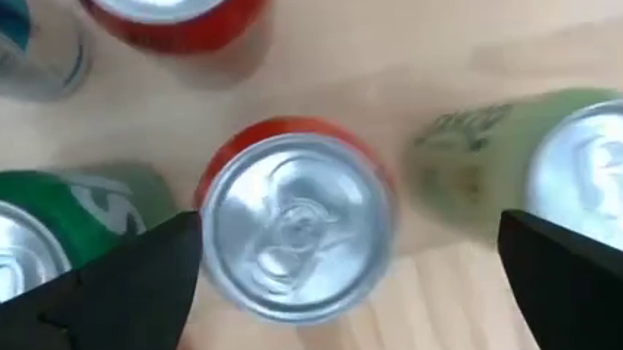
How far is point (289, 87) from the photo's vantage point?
253 millimetres

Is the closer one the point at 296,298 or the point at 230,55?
the point at 296,298

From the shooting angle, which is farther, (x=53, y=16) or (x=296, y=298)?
(x=53, y=16)

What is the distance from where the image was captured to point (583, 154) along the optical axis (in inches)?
5.31

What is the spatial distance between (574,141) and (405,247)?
0.480 ft

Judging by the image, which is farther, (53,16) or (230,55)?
(230,55)

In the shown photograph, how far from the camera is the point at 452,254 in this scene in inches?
12.11

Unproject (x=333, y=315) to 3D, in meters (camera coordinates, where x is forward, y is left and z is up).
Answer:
(0.134, -0.006, -0.039)

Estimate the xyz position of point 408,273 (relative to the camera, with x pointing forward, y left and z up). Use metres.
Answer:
(0.306, -0.062, -0.063)

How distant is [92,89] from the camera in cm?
24.4

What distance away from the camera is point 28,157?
246 mm

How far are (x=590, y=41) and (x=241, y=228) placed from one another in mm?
238

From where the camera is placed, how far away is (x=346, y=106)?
0.839ft

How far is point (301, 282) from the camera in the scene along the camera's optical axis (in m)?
0.132

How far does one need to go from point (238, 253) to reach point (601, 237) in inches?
4.12

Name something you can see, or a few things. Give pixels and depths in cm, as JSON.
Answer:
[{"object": "pale green Sanzo can", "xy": [584, 179], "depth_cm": 13.5}]

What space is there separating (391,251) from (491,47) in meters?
0.173

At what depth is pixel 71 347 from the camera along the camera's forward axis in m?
0.061
